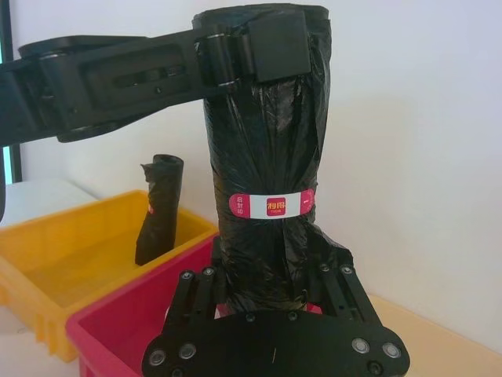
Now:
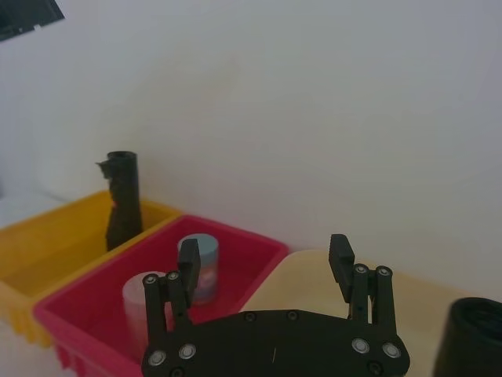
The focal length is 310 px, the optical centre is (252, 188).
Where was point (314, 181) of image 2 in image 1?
[374, 221]
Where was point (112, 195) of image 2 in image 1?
[151, 200]
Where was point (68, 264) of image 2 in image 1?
[93, 265]
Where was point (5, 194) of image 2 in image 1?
[29, 175]
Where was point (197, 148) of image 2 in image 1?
hidden
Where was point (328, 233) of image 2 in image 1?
hidden
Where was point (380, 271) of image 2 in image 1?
on the gripper
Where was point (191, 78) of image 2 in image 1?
hidden
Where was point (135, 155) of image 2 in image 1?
[182, 162]
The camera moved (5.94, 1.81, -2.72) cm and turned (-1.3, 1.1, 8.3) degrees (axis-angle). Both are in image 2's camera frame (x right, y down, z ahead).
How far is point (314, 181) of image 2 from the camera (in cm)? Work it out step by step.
In image 1: (374, 221)
Lens distortion: small
Without the rotation = (374, 221) rotated by (1.3, -1.1, -8.3) degrees = (370, 196)
Parallax in x = 370 − 314 = 56 px
Pixels from centre = 370 − 252 = 118 px
Depth = (focal length × move right − pixels from centre × move ahead) ÷ parallax = (310 × 5.94 − 118 × (-2.72)) ÷ 56 = (1841.4 − (-320.96)) ÷ 56 = 2162.36 ÷ 56 = 38.6 cm
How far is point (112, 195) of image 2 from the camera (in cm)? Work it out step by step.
In image 1: (151, 200)
Lens distortion: small
Without the rotation = (151, 200) rotated by (1.3, -1.1, -8.3) degrees = (147, 208)
Parallax in x = 147 − 112 = 35 px
Pixels from centre = 147 − 252 = -105 px
Depth = (focal length × move right − pixels from centre × move ahead) ÷ parallax = (310 × 5.94 − (-105) × (-2.72)) ÷ 35 = (1841.4 − 285.6) ÷ 35 = 1555.8 ÷ 35 = 44.5 cm
